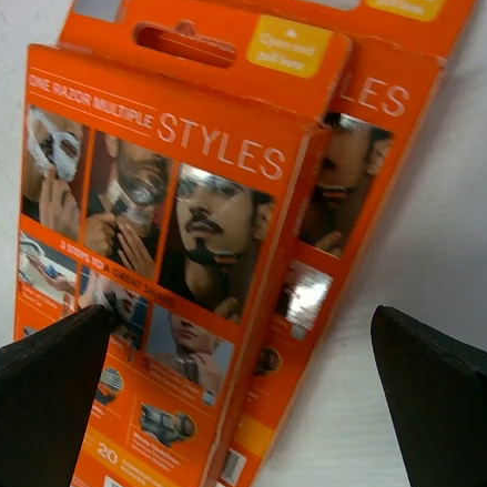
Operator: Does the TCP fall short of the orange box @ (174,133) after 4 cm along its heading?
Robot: No.
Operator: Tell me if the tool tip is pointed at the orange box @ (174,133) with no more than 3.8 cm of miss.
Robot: No.
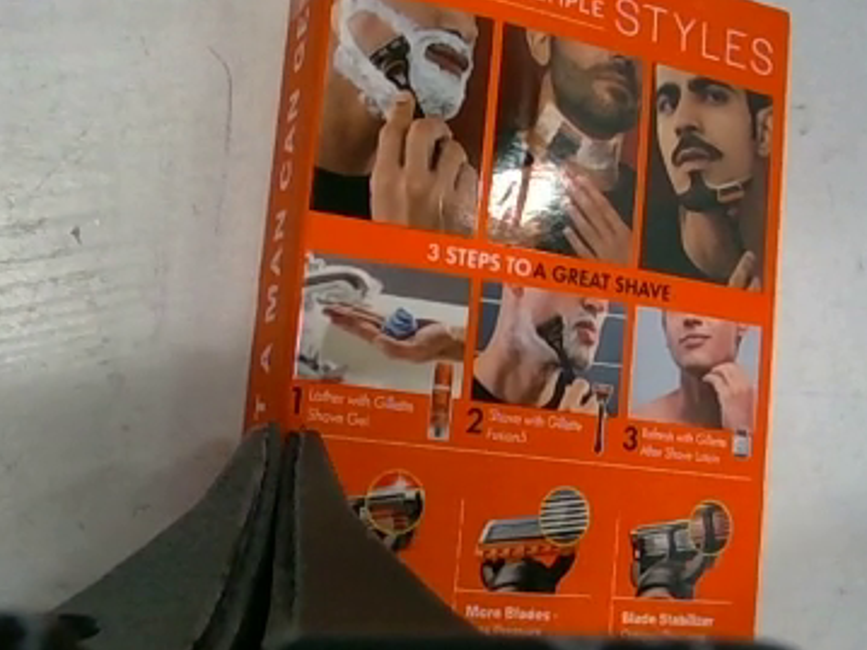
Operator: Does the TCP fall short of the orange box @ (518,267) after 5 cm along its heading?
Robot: No.
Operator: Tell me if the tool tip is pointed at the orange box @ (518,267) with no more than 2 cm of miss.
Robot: No.
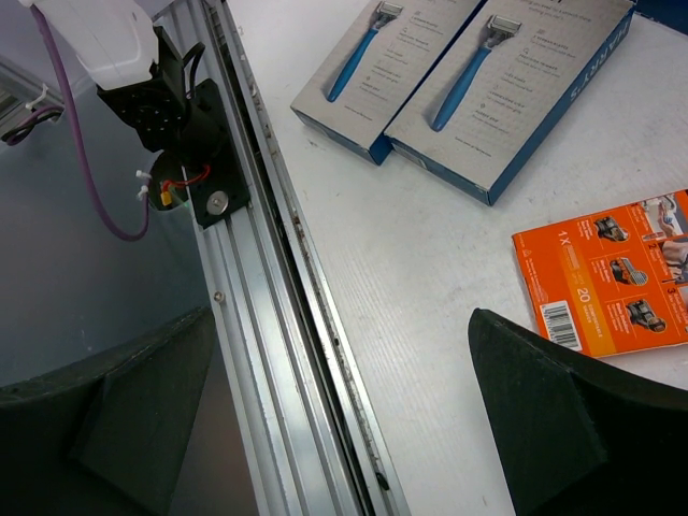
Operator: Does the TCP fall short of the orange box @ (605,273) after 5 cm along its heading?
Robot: Yes.
